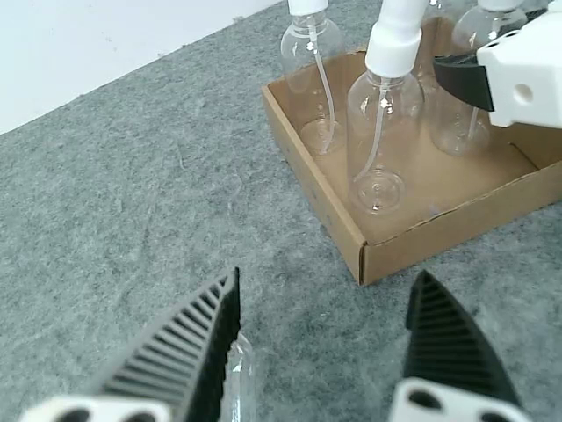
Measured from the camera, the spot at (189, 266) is 293 millimeters away.
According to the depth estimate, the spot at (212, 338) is 94 millimeters from the camera.
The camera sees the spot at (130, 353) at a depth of 87 millimeters.
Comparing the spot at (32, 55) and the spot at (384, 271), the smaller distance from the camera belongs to the spot at (384, 271).
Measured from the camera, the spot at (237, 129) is 359 millimeters away.
